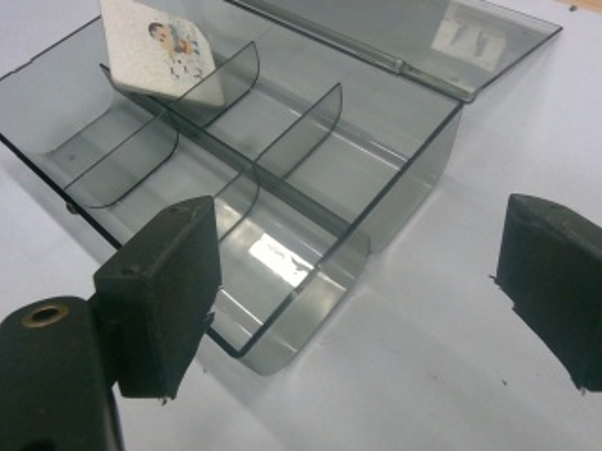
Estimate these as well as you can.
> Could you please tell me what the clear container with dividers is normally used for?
Sorting and storing small items
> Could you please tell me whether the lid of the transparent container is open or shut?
The lid is open.
> Camera-wise, pixel (232, 292) or pixel (21, 395), which is closer?
pixel (21, 395)
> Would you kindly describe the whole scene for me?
A transparent, smoky grey plastic container with several compartments sits on a white surface. A pale, flat piece with a small colourful picture on it rests at an angle in one part of the container. Dark gripper fingers can be seen at the left and right of the view.
